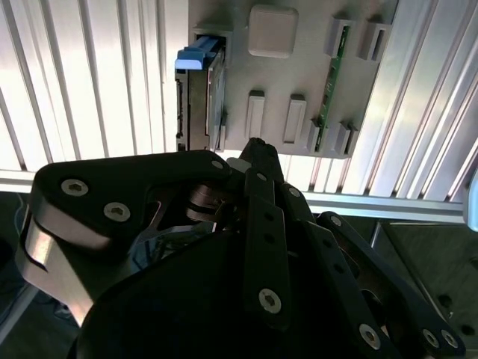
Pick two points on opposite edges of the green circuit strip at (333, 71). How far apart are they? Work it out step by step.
Physical span ≈ 13.1 cm
Endpoints: (315, 149), (344, 26)
Span in the image = √((344 - 315)² + (149 - 26)²) = 126 px
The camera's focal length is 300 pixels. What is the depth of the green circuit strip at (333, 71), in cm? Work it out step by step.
Distance = focal length · physical span / span in the image = 300 · 13.1 / 126 = 31.2 cm
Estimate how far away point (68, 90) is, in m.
0.347
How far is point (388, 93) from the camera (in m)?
0.341
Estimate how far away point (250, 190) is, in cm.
11.0
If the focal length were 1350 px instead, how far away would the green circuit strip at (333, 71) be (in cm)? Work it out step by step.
Distance = focal length · physical span / span in the image = 1350 · 13.1 / 126 = 140.4 cm
